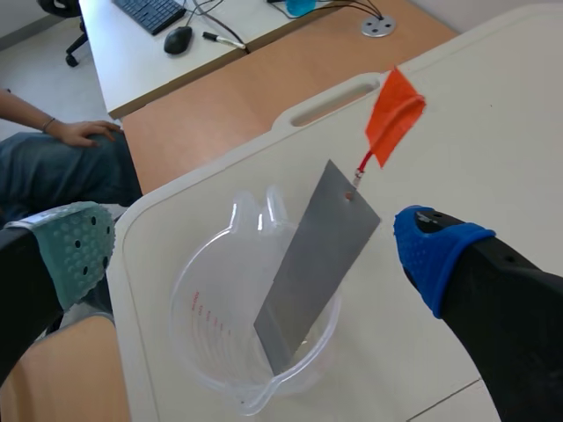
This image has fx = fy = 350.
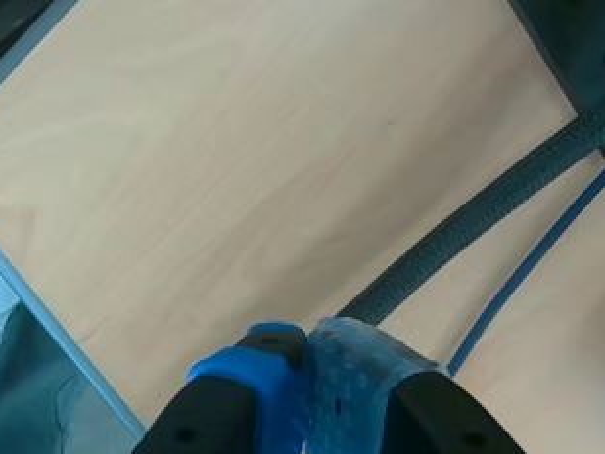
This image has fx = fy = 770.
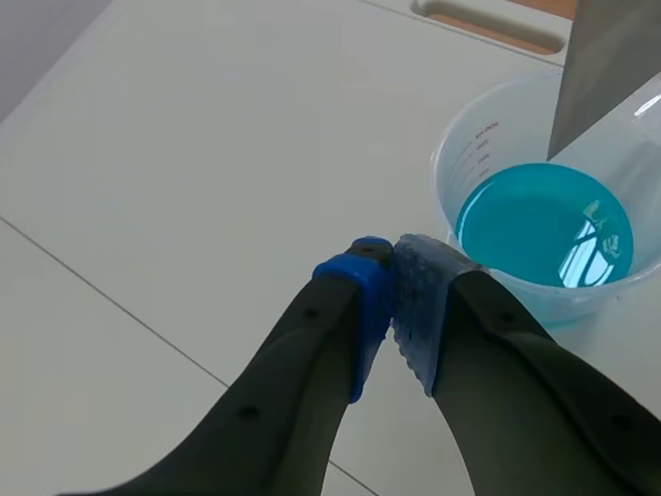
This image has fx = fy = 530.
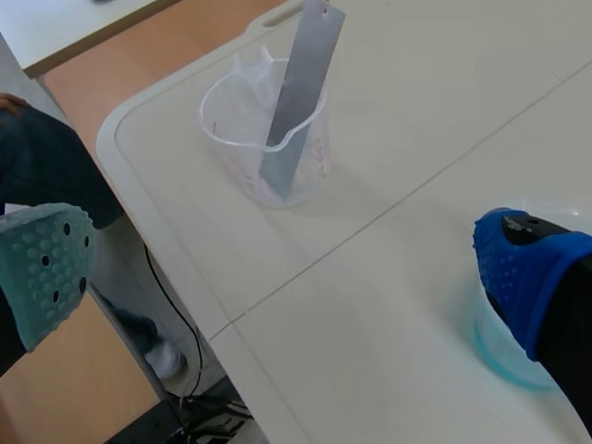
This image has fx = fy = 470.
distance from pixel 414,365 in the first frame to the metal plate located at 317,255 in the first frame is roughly 11.6 cm
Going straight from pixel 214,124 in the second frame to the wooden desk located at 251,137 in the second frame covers 1.7 cm.
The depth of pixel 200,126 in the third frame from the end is 33.4 cm.
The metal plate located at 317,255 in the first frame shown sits 17.0 cm from the camera.
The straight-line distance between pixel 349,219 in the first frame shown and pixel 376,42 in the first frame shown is 68.0 cm.
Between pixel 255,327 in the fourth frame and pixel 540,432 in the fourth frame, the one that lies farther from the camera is pixel 255,327 in the fourth frame.
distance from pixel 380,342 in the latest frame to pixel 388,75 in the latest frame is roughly 25.5 cm
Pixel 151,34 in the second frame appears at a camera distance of 32.9 cm.
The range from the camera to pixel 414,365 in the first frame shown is 22.2 cm.
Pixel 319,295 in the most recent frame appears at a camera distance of 34.0 cm.
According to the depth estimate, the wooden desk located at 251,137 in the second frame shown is 33.7 cm from the camera.
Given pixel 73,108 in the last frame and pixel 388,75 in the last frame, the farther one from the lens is pixel 73,108 in the last frame.
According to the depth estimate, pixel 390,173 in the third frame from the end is 34.5 cm from the camera.
